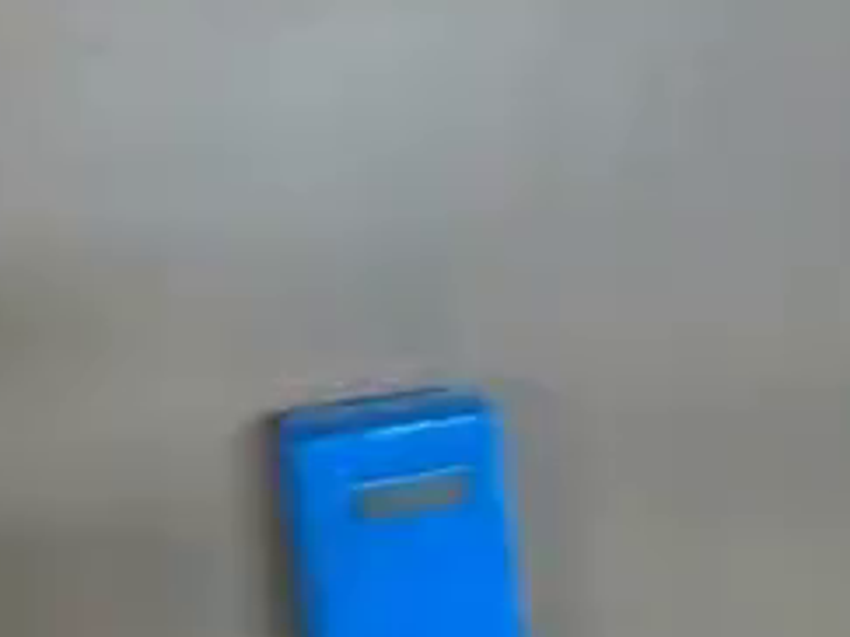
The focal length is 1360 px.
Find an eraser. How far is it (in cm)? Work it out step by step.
Location: (407, 614)
Edges: (294, 636), (527, 611)
Apparent span = √((527 - 294)² + (636 - 611)²) = 234 px
Physical span ≈ 5.9 cm
Distance from the camera = focal length · physical span / apparent span = 1360 · 5.9 / 234 = 34.3 cm
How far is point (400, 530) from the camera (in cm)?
33.8
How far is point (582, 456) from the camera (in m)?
0.38
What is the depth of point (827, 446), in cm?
38.5
